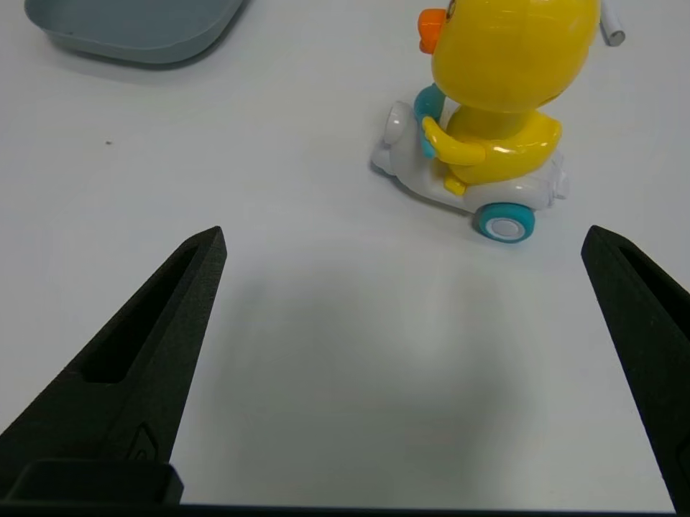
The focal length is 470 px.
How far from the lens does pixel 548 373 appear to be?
192mm

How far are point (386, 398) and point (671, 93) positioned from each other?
0.240 m

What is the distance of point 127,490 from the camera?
2.18 inches

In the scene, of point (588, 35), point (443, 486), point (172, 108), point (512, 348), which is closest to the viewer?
point (588, 35)

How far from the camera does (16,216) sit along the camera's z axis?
0.815 feet

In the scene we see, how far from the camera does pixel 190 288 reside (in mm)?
98

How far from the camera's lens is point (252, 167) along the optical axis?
254 mm

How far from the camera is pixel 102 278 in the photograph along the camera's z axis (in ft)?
0.747

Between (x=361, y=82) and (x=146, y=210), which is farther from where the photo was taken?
(x=361, y=82)

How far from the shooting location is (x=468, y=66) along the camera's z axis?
6.02 inches

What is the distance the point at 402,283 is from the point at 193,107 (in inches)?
6.49

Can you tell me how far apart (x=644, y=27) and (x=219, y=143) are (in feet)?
0.899

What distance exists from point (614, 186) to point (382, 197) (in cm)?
11.9

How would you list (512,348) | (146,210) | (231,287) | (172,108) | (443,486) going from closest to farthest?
(443,486) < (512,348) < (231,287) < (146,210) < (172,108)

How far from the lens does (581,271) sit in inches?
8.37

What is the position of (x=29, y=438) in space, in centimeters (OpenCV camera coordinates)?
(-4.3, 2.5, 6.5)

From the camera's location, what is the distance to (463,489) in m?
0.174

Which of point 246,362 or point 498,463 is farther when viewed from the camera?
point 246,362

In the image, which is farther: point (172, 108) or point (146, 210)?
point (172, 108)

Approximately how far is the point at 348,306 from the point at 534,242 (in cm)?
9.5

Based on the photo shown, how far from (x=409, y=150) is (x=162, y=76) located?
175mm

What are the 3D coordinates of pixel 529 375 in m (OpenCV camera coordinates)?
(0.078, 0.049, 0.192)

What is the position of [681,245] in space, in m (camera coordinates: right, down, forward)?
(0.161, -0.006, 0.215)
